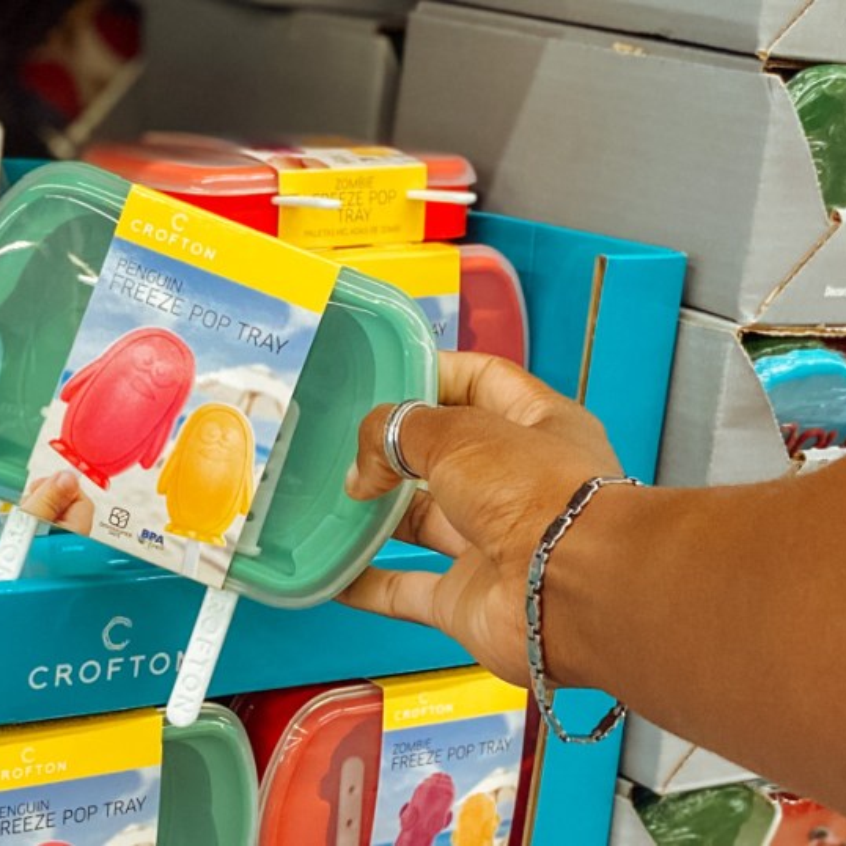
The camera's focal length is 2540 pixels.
- the depth at the red plastic container @ (258, 181)?
- 40.2 inches, roughly.
- What's the camera depth reading for the popsicle mold tray @ (43, 324)?
- The depth is 36.8 inches.
- Tell which is farther away: the spot at pixel (648, 516) or the penguin freeze pop tray package @ (33, 373).
- The penguin freeze pop tray package @ (33, 373) is the farther one.
- Based on this photo, what's the distance between the red plastic container @ (258, 181) and the popsicle mold tray @ (43, 324)?
- I get 5.2 inches.
